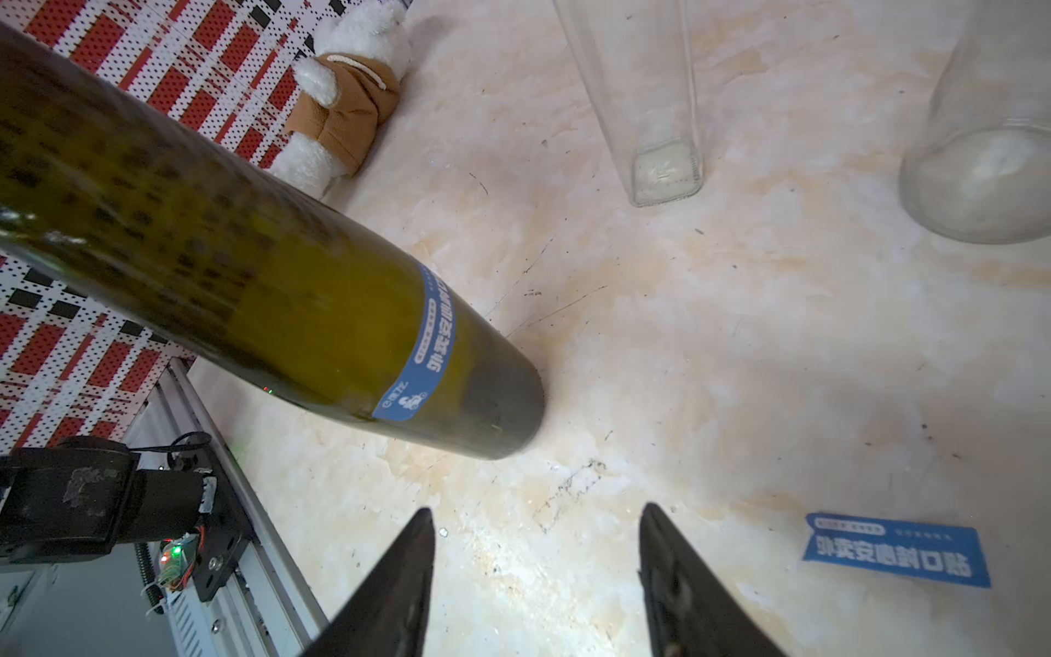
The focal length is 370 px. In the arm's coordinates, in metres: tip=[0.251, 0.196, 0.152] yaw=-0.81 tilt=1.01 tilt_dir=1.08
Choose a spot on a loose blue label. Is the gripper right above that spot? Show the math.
Loose blue label: pixel (895, 549)
Going straight down, the gripper lands at: (643, 530)
Error right in the picture: about 0.110 m
Error up in the picture: about -0.006 m
Picture right, in the arm's axes = (cos(yaw), sin(yaw)) = (cos(-0.81), sin(-0.81)) = (0.689, -0.724)
Picture up, in the arm's axes = (-sin(yaw), cos(yaw)) = (0.724, 0.689)
Move = error right * picture right + error up * picture up = 0.110 * (0.689, -0.724) + (-0.006) * (0.724, 0.689) = (0.071, -0.084) m
New position = tip + move = (0.251, 0.196) + (0.071, -0.084) = (0.322, 0.112) m
Distance to move = sqrt(0.071^2 + (-0.084)^2) = 0.110 m
Lined up (within 0.02 m)? 0.110 >= 0.02, so no
